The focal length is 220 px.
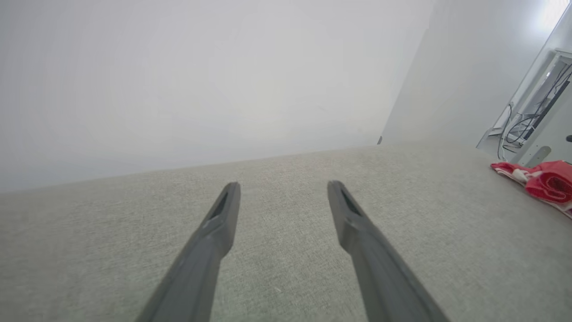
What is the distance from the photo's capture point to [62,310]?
0.454ft

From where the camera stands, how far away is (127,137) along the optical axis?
37.6cm

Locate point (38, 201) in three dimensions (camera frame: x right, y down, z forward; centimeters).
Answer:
(-26.0, 5.0, 21.8)

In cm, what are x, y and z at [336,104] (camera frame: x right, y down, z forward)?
(13.1, -12.4, 56.0)

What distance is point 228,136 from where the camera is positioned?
1.527ft

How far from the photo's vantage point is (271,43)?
40.2cm

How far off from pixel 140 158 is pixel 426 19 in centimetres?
74.9

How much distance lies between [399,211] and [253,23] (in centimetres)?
35.8

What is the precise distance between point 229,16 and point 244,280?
1.183 feet

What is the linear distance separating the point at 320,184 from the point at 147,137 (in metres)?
0.32

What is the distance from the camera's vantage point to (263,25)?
1.227ft

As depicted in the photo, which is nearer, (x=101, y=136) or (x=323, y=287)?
(x=323, y=287)

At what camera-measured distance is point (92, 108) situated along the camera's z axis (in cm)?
33.2

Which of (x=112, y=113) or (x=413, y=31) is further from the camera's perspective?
(x=413, y=31)

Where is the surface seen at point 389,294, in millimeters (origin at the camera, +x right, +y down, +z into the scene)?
(28, 37, 57)

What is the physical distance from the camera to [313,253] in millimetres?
199

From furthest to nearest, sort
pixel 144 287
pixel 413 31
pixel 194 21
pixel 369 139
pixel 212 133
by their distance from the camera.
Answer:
1. pixel 369 139
2. pixel 413 31
3. pixel 212 133
4. pixel 194 21
5. pixel 144 287

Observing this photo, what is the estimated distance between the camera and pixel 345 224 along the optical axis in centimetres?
8.0

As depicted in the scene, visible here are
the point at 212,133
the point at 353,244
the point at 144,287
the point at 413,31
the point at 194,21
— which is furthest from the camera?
the point at 413,31

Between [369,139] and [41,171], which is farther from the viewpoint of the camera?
[369,139]

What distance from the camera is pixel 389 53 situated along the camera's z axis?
1.821 feet

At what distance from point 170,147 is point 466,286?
0.46m

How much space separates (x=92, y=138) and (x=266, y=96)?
1.022ft
